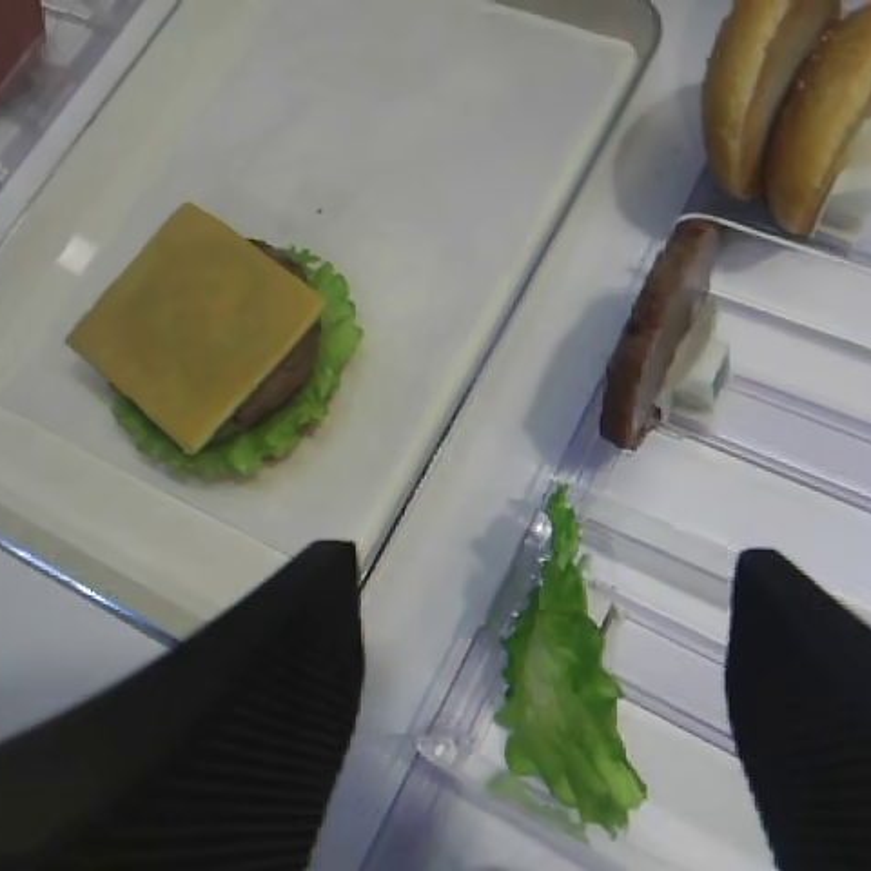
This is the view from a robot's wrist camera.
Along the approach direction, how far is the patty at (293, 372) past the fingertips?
25.2 cm

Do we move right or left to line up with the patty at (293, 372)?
left

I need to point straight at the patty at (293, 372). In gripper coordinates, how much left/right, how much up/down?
left: 11.1 cm, down: 5.7 cm

